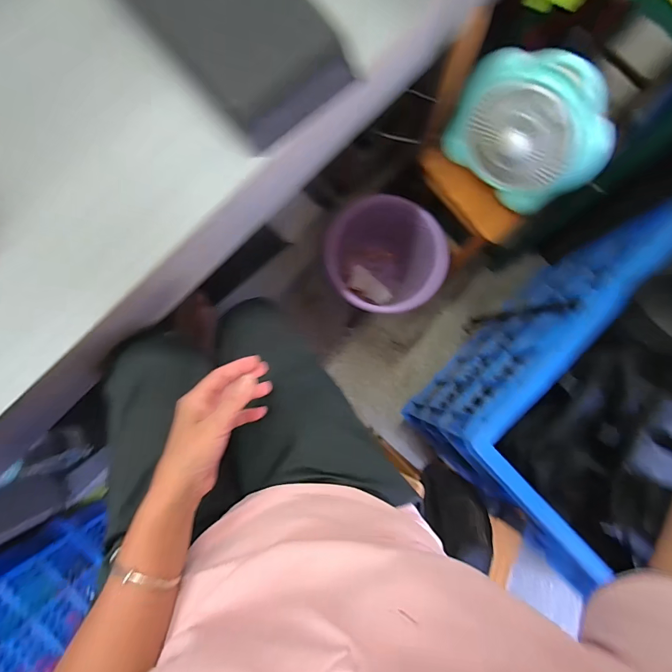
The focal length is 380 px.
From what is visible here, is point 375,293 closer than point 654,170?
No

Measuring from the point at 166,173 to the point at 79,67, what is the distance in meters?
0.136

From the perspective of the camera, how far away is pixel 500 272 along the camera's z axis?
3.999ft

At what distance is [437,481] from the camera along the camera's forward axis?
702 mm

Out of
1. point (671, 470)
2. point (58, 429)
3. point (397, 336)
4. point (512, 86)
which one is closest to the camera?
point (671, 470)

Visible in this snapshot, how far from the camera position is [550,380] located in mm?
577

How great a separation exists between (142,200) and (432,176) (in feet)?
1.911

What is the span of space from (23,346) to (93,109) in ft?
0.863

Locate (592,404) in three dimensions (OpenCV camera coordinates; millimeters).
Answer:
(374, 99, 558)

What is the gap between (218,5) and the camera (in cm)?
42.9

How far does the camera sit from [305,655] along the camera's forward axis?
9.19 inches

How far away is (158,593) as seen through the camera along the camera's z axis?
343 millimetres

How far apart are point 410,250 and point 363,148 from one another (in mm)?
277

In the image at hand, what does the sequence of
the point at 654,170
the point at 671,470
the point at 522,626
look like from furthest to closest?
the point at 654,170 > the point at 671,470 > the point at 522,626

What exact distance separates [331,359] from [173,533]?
820 millimetres

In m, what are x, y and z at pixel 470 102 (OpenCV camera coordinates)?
(0.225, -0.390, 0.641)

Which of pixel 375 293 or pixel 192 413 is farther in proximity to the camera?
pixel 375 293

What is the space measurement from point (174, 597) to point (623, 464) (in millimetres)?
588

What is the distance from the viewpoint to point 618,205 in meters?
0.806

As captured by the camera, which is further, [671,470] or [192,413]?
[671,470]

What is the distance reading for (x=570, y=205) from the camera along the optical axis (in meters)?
0.885

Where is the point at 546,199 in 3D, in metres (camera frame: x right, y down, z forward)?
(0.384, -0.249, 0.698)

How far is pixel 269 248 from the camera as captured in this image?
0.956m
